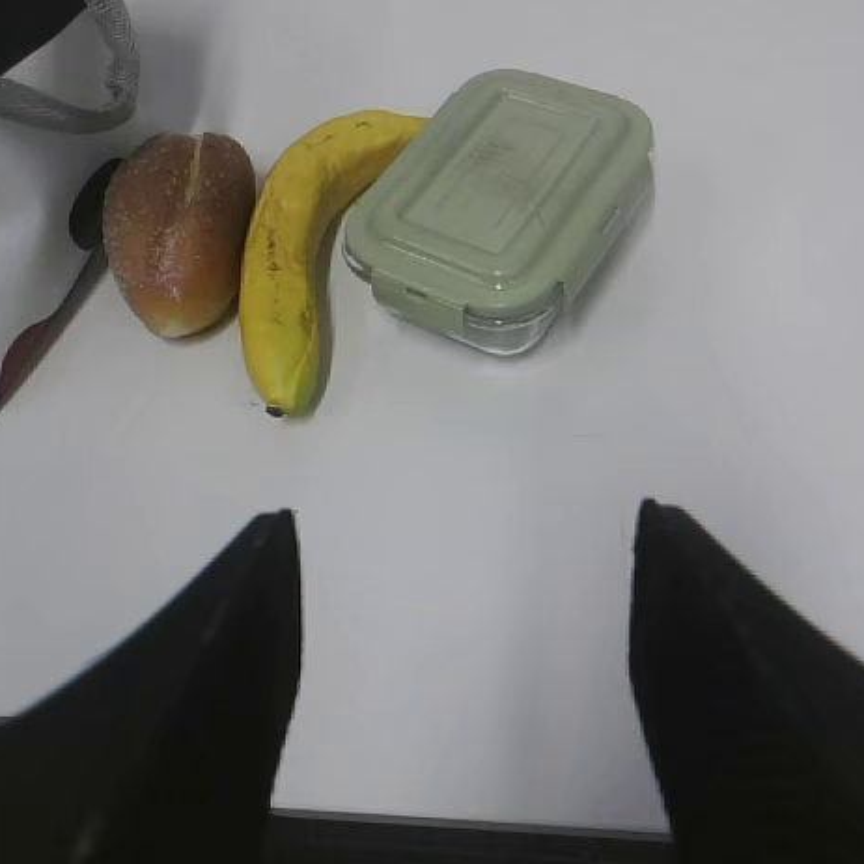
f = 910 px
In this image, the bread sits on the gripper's left.
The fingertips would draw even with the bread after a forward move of 305 millimetres.
